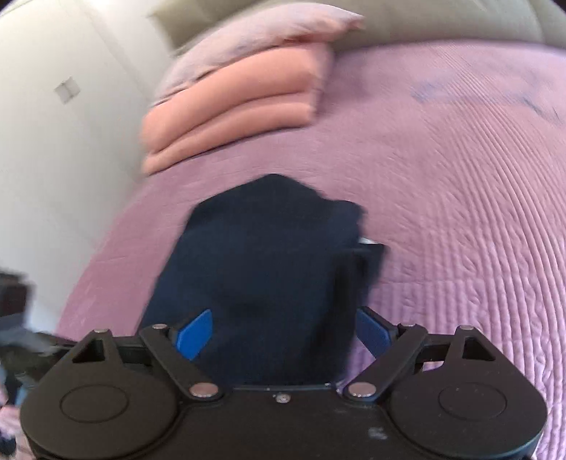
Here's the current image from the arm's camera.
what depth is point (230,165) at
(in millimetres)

Depth: 566 millimetres.

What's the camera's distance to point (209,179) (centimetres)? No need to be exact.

Point (209,179) sits about 56 centimetres away.

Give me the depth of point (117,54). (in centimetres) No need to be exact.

Looks like 117 centimetres.

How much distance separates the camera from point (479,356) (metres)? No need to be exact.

0.06 metres from the camera.

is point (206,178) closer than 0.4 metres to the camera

No

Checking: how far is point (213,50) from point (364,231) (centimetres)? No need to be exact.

roughly 67 centimetres

